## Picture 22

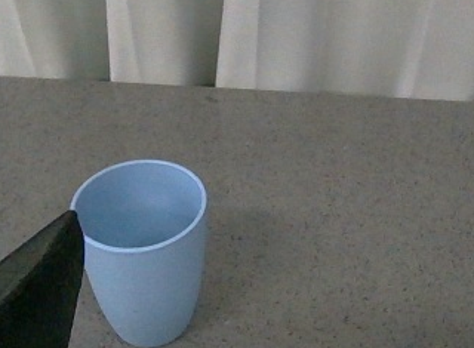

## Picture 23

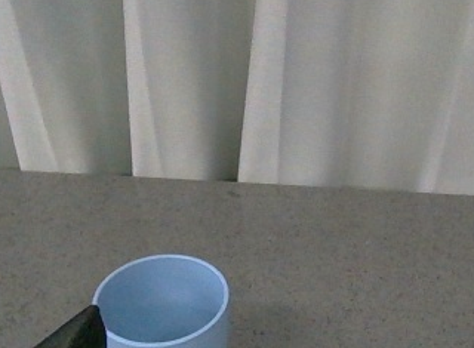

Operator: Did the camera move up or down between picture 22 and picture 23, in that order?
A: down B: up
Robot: B
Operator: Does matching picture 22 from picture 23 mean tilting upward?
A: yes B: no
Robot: B
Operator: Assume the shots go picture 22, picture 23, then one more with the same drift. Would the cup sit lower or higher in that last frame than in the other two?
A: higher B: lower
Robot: B
